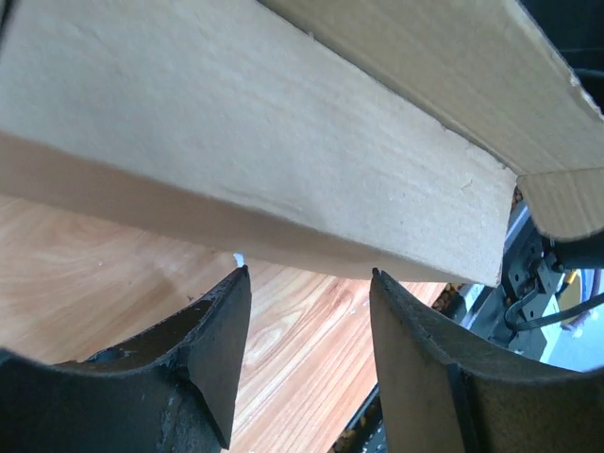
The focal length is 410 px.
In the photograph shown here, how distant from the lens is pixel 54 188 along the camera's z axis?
0.118 metres

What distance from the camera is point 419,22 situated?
104 mm

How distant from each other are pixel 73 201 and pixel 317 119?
0.279 ft

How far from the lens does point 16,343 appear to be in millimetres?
146

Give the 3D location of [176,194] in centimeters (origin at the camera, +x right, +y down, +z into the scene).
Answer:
(-3.0, -0.8, 9.8)

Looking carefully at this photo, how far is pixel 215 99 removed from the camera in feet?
0.313

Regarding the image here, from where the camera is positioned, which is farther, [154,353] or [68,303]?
[68,303]

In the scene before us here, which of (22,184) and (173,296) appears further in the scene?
(173,296)

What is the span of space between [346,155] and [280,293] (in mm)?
111

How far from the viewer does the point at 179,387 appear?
0.225ft

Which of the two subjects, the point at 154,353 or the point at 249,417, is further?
the point at 249,417

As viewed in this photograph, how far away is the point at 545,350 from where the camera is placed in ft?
1.218

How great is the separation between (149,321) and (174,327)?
3.54 inches

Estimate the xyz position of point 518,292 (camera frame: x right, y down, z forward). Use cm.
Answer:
(18.5, 5.6, 34.1)

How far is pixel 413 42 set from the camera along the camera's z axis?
0.110m

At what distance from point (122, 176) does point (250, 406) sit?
0.146 metres

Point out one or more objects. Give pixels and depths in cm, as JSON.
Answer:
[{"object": "box", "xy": [237, 123], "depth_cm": 9.9}]

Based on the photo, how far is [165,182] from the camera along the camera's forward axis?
90 mm
